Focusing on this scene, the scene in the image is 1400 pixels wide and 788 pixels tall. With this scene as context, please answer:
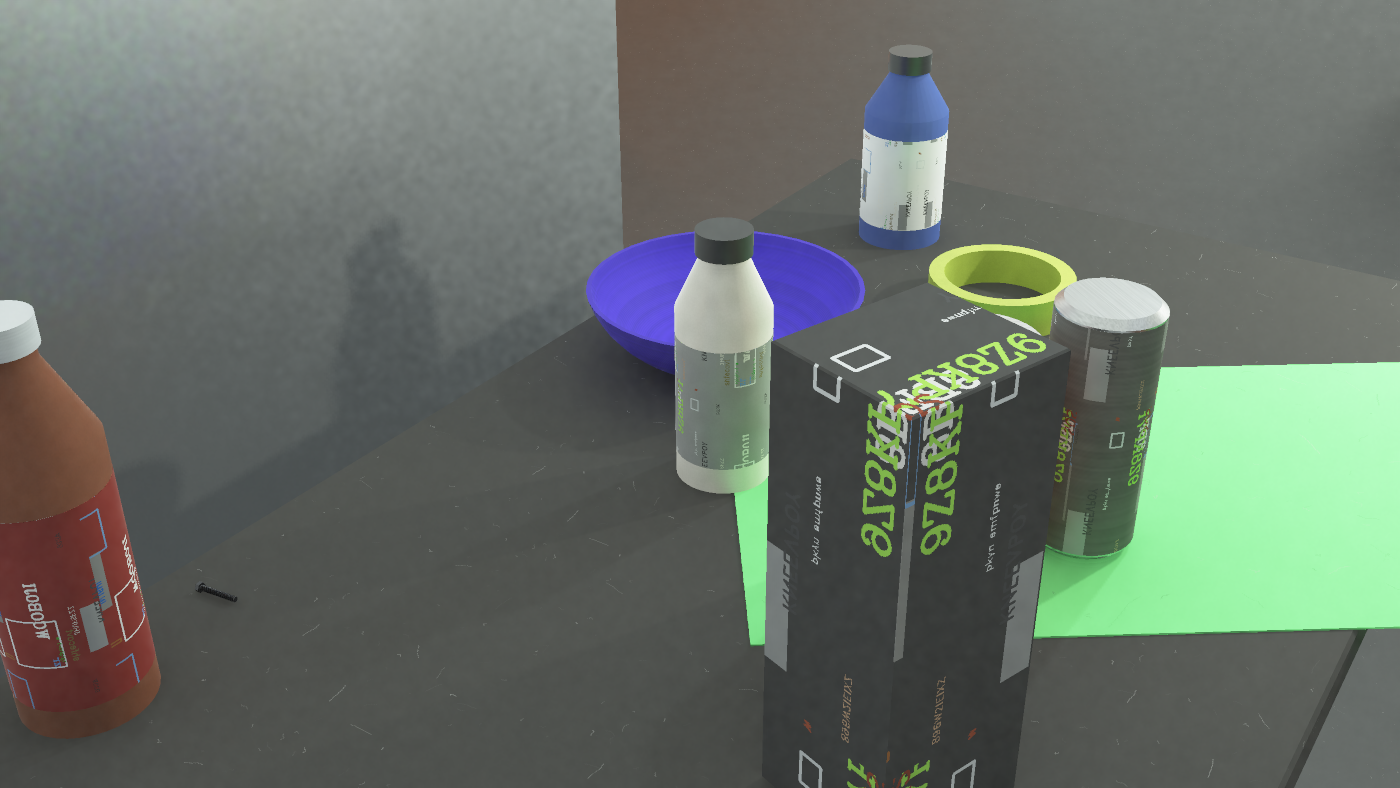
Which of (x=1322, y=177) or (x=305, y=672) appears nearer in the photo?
(x=305, y=672)

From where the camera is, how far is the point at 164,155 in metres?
0.982

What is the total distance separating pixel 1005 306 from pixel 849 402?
18.87 inches

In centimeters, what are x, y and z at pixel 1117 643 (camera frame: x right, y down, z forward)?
(19.3, 11.6, 70.2)

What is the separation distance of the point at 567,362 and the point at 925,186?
0.300 meters

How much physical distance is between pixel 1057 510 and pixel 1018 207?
46.2 cm

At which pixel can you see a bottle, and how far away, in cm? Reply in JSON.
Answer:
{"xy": [904, 155], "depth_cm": 105.5}

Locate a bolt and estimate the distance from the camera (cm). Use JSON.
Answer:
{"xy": [215, 592], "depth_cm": 73.4}

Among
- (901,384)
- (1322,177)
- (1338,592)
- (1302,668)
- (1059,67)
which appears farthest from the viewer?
(1059,67)

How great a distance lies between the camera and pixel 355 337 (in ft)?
3.864

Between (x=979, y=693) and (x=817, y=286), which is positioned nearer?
(x=979, y=693)

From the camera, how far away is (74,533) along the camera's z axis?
0.608m

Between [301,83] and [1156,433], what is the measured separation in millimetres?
623

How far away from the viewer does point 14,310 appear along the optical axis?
0.589 meters

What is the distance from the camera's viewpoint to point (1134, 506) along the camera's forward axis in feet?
2.458

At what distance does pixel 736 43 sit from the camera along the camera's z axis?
13.573 ft

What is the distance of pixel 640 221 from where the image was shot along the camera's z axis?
3.063 metres

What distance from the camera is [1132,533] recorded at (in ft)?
2.497

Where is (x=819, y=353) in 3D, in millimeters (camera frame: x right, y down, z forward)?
(41, -14, 518)
